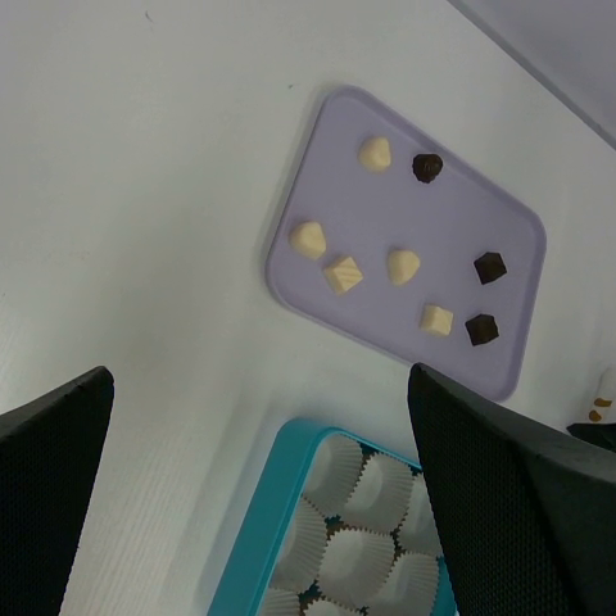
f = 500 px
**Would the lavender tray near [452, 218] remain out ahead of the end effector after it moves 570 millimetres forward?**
no

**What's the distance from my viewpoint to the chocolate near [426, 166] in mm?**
485 millimetres

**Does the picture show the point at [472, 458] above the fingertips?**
no

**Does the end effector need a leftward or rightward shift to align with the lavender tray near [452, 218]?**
right

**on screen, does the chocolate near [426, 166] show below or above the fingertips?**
above

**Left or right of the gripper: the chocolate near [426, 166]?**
right

